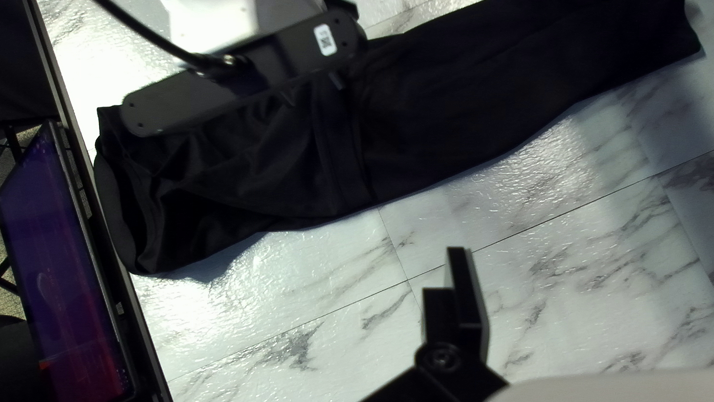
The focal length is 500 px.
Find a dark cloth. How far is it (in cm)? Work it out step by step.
Pixel: (458, 85)
Opposite edges: (101, 199), (692, 30)
Span in the image = √((692 - 101)² + (199 - 30)²) = 615 px
Real span ≈ 70.7 cm
Distance from the camera = focal length · real span / span in the image = 500 · 70.7 / 615 = 57.5 cm
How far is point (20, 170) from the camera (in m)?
0.677
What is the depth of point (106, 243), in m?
0.617
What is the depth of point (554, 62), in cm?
58.0
